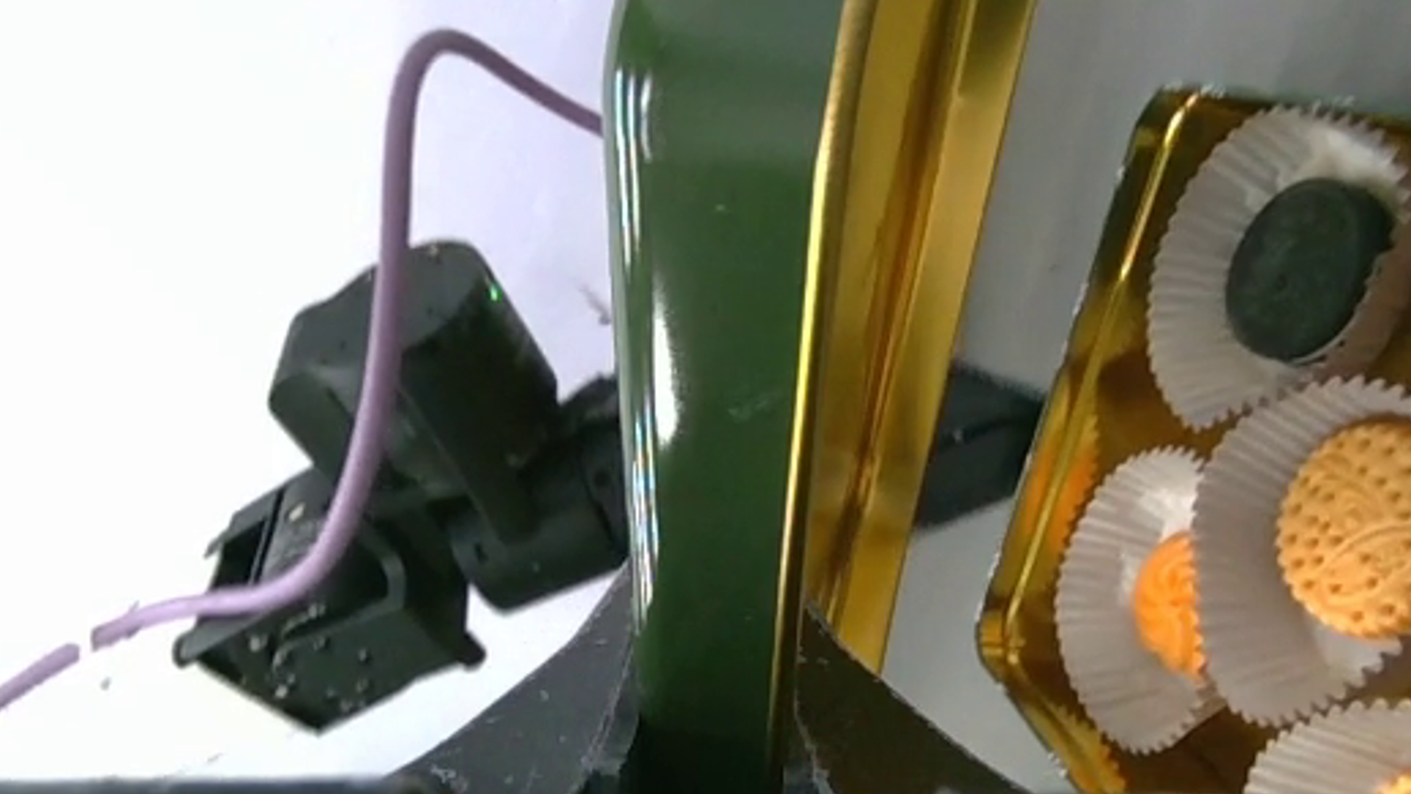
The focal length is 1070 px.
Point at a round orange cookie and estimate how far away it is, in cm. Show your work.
Location: (1371, 538)
Endpoints: (1332, 435), (1400, 633)
Size in pixels = sqrt((1400 - 1332)^2 + (633 - 435)^2) = 209 px
Real size ≈ 4.7 cm
Depth = focal length * real size / size in pixels = 1070 * 4.7 / 209 = 24.1 cm
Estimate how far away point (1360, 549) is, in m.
0.237
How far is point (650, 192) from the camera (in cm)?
7.4
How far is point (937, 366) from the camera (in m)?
0.235
